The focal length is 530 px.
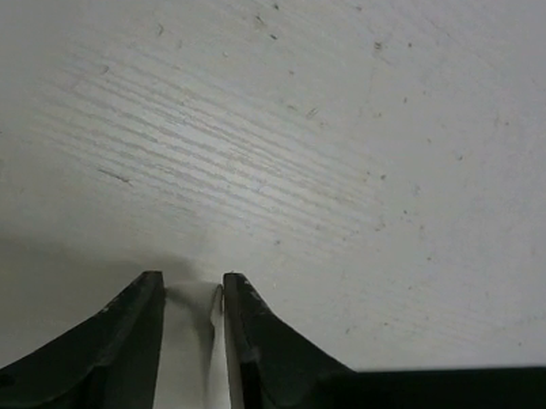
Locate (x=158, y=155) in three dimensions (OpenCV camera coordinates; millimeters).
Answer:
(-35, -15, 157)

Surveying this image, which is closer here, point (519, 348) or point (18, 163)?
point (18, 163)

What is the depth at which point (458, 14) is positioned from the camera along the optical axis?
0.203 meters

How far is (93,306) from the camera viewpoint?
0.152m

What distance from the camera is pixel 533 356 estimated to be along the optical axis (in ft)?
0.791

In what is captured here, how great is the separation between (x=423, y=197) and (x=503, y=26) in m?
0.072

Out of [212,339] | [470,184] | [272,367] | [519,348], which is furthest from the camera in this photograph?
[519,348]

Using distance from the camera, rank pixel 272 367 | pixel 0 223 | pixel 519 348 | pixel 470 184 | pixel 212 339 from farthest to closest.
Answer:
pixel 519 348 → pixel 470 184 → pixel 212 339 → pixel 0 223 → pixel 272 367

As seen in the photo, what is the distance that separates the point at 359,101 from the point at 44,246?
0.113 meters

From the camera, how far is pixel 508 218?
225mm

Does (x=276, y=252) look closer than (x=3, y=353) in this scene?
No

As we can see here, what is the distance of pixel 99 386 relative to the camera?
0.074 m

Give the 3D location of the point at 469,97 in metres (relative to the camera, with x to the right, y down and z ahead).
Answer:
(0.072, -0.040, 0.209)

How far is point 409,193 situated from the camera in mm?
201

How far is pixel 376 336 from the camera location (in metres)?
0.201

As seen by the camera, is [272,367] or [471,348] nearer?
[272,367]

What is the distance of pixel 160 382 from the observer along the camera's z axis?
0.164 metres

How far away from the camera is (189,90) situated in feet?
0.522

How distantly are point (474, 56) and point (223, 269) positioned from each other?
12.4 cm

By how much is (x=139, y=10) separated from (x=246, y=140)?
5.0 cm

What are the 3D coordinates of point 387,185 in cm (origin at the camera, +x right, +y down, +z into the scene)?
(4.0, -0.7, 19.6)

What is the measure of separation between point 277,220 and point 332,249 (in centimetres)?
2.4

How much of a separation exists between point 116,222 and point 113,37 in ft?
0.174
